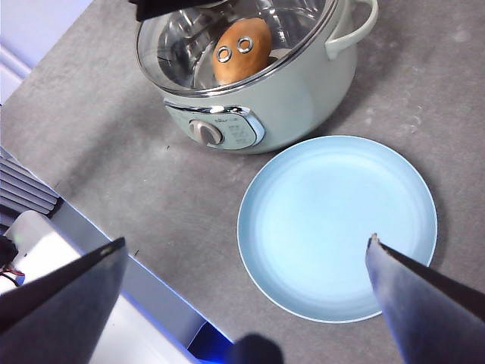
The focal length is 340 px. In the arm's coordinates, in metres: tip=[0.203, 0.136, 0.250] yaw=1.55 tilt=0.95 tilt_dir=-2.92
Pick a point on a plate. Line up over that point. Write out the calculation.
Plate: at (338, 227)
Spot straight below the gripper: (324, 330)
Error right in the picture ≈ 0.026 m
Error up in the picture ≈ 0.099 m
Picture right, in the arm's axes = (cos(yaw), sin(yaw)) = (cos(1.55), sin(1.55)) = (0.021, 1.000)
Picture up, in the arm's axes = (-sin(yaw), cos(yaw)) = (-1.000, 0.021)
Move = error right × picture right + error up × picture up = 0.026 × (0.021, 1.000) + 0.099 × (-1.000, 0.021) = (-0.098, 0.028) m
Target = tip + move = (0.203, 0.136) + (-0.098, 0.028) = (0.105, 0.164) m
Distance to move = √((-0.098)² + 0.028²) = 0.102 m
Lined up already (within 0.02 m)? 0.102 ≥ 0.02, so no
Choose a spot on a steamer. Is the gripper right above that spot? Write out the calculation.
Steamer: at (295, 91)
Spot straight below the gripper: (324, 330)
Error right in the picture ≈ 0.007 m (as if seen from straight overhead; perspective puts the point's pixel left of the landing spot)
Error up in the picture ≈ 0.208 m
Picture right, in the arm's axes = (cos(yaw), sin(yaw)) = (cos(1.55), sin(1.55)) = (0.021, 1.000)
Picture up, in the arm's axes = (-sin(yaw), cos(yaw)) = (-1.000, 0.021)
Move = error right × picture right + error up × picture up = 0.007 × (0.021, 1.000) + 0.208 × (-1.000, 0.021) = (-0.208, 0.011) m
Target = tip + move = (0.203, 0.136) + (-0.208, 0.011) = (-0.005, 0.147) m
Distance to move = √((-0.208)² + 0.011²) = 0.208 m
Lined up (within 0.02 m)? 0.208 ≥ 0.02, so no
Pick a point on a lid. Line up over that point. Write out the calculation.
Lid: at (175, 45)
Spot straight below the gripper: (324, 330)
Error right in the picture ≈ -0.143 m
Error up in the picture ≈ 0.332 m
Picture right, in the arm's axes = (cos(yaw), sin(yaw)) = (cos(1.55), sin(1.55)) = (0.021, 1.000)
Picture up, in the arm's axes = (-sin(yaw), cos(yaw)) = (-1.000, 0.021)
Move = error right × picture right + error up × picture up = -0.143 × (0.021, 1.000) + 0.332 × (-1.000, 0.021) = (-0.335, -0.136) m
Target = tip + move = (0.203, 0.136) + (-0.335, -0.136) = (-0.132, 0.000) m
Distance to move = √((-0.335)² + (-0.136)²) = 0.362 m
Lined up already (within 0.02 m)? 0.362 ≥ 0.02, so no
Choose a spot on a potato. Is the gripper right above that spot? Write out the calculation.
Potato: at (239, 49)
Spot straight below the gripper: (324, 330)
Error right in the picture ≈ -0.051 m
Error up in the picture ≈ 0.277 m
Picture right, in the arm's axes = (cos(yaw), sin(yaw)) = (cos(1.55), sin(1.55)) = (0.021, 1.000)
Picture up, in the arm's axes = (-sin(yaw), cos(yaw)) = (-1.000, 0.021)
Move = error right × picture right + error up × picture up = -0.051 × (0.021, 1.000) + 0.277 × (-1.000, 0.021) = (-0.278, -0.045) m
Target = tip + move = (0.203, 0.136) + (-0.278, -0.045) = (-0.075, 0.091) m
Distance to move = √((-0.278)² + (-0.045)²) = 0.282 m
Lined up (within 0.02 m)? 0.282 ≥ 0.02, so no
